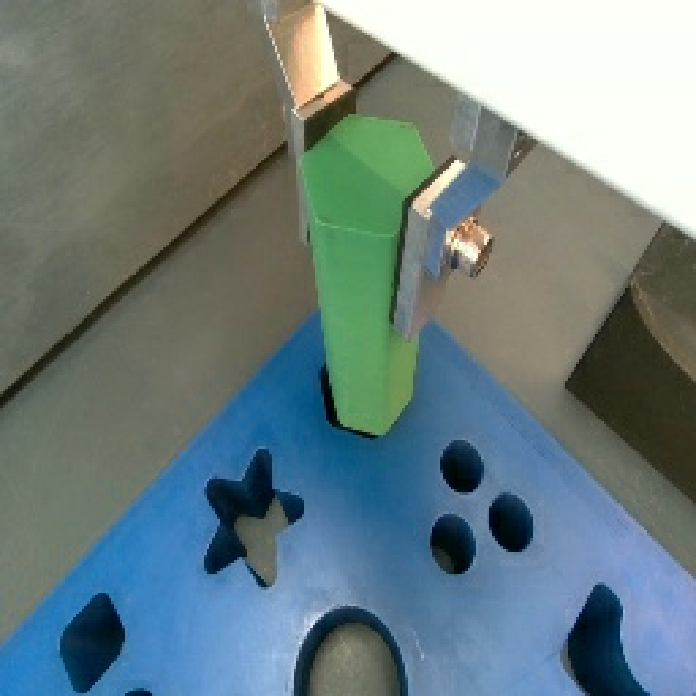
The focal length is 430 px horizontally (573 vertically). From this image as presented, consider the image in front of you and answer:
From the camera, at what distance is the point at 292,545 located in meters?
0.18

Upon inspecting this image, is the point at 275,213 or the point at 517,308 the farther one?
the point at 275,213

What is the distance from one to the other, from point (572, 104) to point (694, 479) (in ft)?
0.75

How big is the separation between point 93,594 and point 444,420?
165 mm

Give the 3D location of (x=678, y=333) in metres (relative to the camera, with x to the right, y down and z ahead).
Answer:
(0.215, -0.009, 0.267)

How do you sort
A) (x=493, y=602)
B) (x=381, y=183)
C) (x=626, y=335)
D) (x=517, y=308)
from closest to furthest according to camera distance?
1. (x=381, y=183)
2. (x=493, y=602)
3. (x=626, y=335)
4. (x=517, y=308)

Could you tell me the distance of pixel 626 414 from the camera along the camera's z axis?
0.770ft

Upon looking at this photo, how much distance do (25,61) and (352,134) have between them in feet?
0.79

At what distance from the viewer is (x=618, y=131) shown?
6.7 cm

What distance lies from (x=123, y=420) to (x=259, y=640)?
153 mm

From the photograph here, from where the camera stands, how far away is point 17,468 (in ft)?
0.85

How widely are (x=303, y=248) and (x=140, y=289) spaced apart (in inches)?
4.76

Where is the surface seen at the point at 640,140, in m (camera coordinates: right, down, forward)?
(0.046, -0.024, 0.065)

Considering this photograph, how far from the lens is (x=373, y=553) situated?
181mm

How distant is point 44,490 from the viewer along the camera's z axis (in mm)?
252

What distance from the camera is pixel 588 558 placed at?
175mm

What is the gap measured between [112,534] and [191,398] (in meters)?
0.09

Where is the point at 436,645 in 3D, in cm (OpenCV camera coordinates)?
(3.8, 8.7, 16.6)

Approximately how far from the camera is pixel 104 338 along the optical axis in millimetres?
293

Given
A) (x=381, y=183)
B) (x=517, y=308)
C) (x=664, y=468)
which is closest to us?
(x=381, y=183)

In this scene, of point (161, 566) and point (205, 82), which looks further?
point (205, 82)

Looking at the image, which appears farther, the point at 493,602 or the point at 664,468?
the point at 664,468

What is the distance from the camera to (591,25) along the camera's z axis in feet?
0.21
